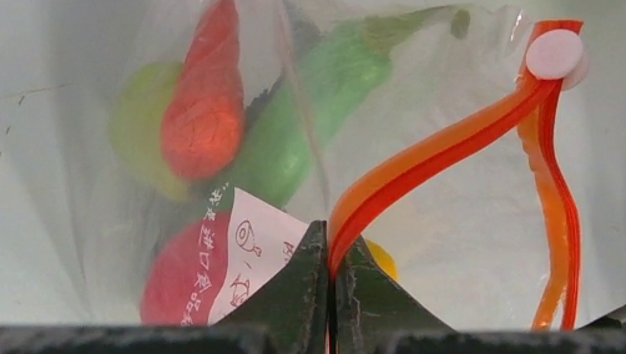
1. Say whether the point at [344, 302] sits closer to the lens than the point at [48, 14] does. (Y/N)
Y.
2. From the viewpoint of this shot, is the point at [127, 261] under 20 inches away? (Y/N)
Y.
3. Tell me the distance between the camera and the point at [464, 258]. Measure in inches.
That's 17 inches.
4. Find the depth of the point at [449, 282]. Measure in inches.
Its depth is about 17 inches.
